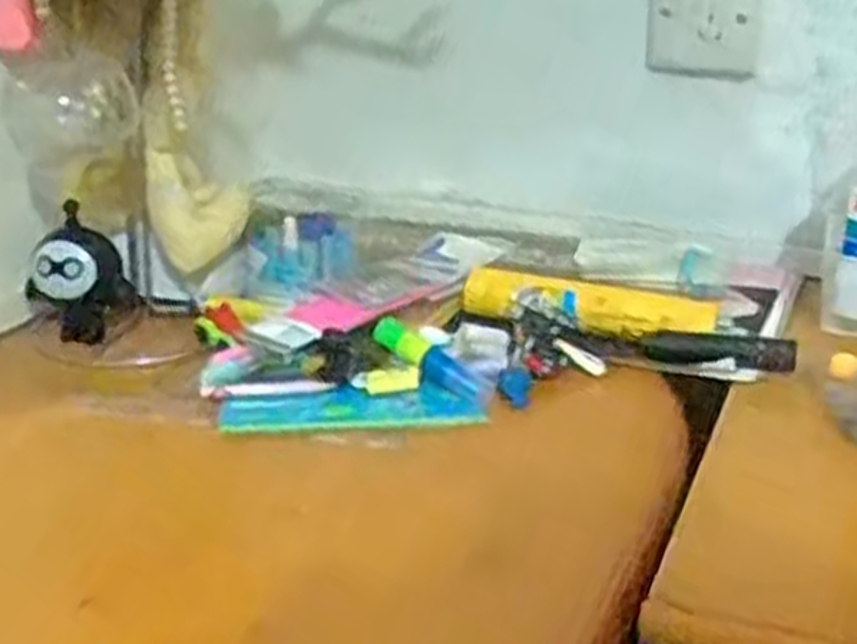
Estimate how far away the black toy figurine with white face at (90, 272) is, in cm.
73.7
